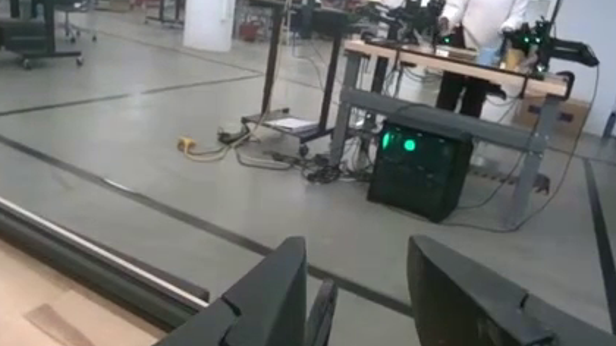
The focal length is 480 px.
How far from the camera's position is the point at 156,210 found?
89.61 inches

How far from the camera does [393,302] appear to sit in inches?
73.73

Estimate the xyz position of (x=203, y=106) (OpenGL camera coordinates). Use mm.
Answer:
(-879, 559, -3992)

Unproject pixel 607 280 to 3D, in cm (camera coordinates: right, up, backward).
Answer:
(144.3, -51.9, -226.4)

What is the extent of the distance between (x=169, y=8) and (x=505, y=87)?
4337 mm

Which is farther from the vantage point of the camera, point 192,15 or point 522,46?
point 192,15

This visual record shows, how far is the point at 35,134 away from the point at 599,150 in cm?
497.1

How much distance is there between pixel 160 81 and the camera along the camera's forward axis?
4520 millimetres

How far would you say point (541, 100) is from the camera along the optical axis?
2.636m

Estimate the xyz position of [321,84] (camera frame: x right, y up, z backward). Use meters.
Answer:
(0.135, 0.860, -4.618)

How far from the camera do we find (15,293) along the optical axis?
0.352 meters

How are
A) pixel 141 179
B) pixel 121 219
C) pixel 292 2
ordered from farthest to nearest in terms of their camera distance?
pixel 292 2
pixel 141 179
pixel 121 219

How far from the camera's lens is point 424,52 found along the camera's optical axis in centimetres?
274.0

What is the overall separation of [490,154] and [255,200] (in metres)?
1.820

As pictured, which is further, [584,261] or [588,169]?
[588,169]

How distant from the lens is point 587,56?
8.484ft

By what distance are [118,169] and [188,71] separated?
262.6cm

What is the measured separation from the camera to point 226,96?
172.79 inches

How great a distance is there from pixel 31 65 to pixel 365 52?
3.331 m

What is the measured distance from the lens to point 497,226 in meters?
2.665

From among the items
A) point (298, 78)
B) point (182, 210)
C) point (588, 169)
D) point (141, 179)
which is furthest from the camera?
point (298, 78)

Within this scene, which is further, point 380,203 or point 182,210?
point 380,203

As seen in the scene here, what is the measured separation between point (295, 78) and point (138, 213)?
2.768 m
